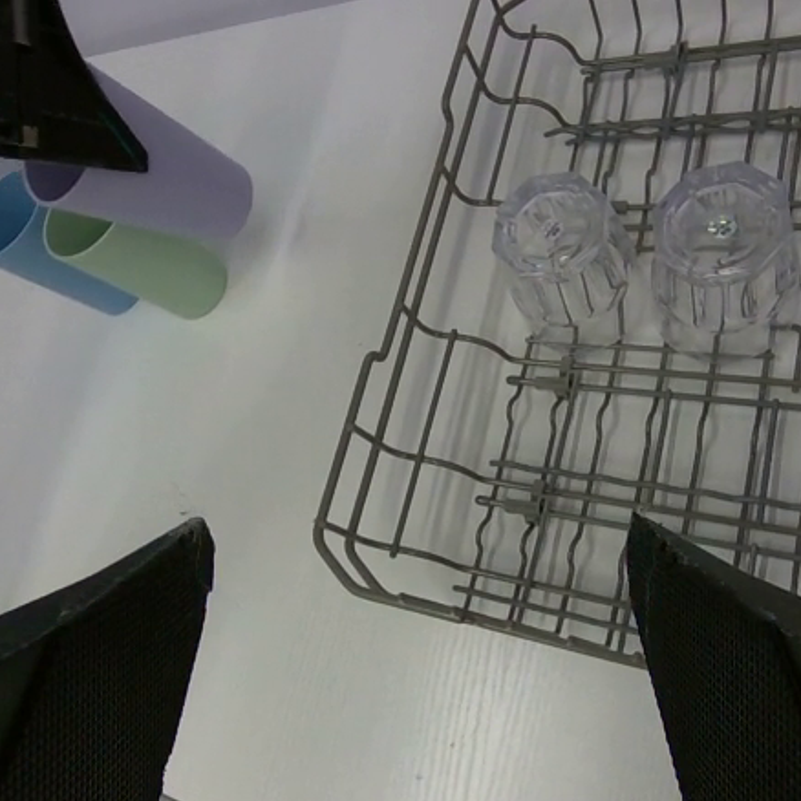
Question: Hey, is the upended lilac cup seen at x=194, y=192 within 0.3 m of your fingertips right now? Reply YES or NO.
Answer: NO

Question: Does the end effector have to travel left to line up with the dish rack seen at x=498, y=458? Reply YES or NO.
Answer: NO

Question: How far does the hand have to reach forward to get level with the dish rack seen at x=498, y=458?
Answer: 210 mm

